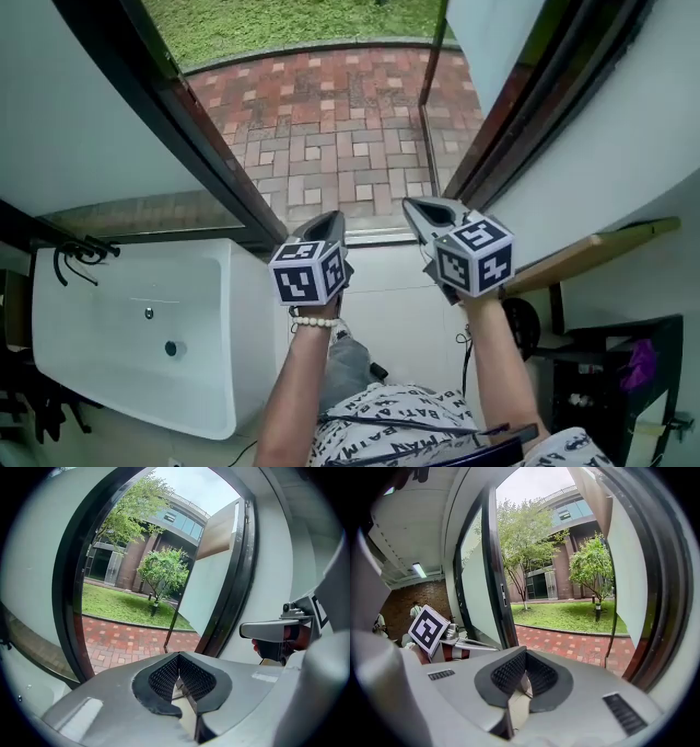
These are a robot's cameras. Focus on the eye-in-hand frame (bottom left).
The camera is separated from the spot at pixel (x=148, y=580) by 3.29 m.
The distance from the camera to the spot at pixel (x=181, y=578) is 3.17 m.
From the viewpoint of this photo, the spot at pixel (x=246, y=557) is 0.43 m away.
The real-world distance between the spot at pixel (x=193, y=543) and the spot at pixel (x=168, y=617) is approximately 6.56 m.
